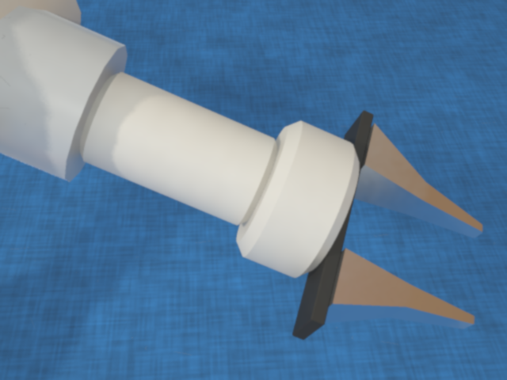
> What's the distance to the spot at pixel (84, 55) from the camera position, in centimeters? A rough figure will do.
24
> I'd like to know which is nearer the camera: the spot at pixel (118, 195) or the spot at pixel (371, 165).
spot at pixel (371, 165)
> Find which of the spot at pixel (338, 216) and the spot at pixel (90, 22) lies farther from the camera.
spot at pixel (90, 22)
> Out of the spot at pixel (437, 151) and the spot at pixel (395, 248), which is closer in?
spot at pixel (395, 248)
